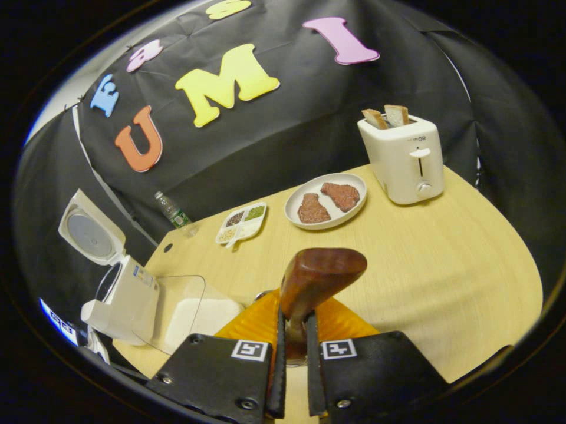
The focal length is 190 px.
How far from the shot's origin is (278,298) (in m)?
0.121

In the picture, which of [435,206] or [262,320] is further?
[435,206]

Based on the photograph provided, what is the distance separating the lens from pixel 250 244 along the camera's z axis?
0.450 meters

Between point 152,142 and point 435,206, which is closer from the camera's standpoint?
point 435,206

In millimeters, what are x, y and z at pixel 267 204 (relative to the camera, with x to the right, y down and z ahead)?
(-48, -26, 589)

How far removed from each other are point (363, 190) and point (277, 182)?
36.5 cm

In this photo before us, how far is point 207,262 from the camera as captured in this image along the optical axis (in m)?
0.472

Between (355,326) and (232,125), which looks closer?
(355,326)

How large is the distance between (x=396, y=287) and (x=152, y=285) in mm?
563

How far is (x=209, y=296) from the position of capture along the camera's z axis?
34.3 cm

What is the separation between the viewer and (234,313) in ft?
0.872

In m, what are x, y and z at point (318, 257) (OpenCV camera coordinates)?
(0.014, 0.021, 0.073)

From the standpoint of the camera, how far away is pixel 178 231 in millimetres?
797

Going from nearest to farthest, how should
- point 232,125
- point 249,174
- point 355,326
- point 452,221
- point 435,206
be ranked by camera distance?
point 355,326
point 452,221
point 435,206
point 232,125
point 249,174

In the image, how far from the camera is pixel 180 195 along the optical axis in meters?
0.764

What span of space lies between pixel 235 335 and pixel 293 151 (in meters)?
0.626

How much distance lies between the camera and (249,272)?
37.1cm

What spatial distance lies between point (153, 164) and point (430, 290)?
3.310ft

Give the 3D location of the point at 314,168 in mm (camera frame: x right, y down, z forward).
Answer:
(109, -173, 646)

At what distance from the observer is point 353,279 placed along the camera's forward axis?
2.61 inches

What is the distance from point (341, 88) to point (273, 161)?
379 millimetres

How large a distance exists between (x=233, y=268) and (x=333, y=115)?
0.588 metres

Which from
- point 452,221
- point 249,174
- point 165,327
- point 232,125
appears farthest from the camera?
point 249,174
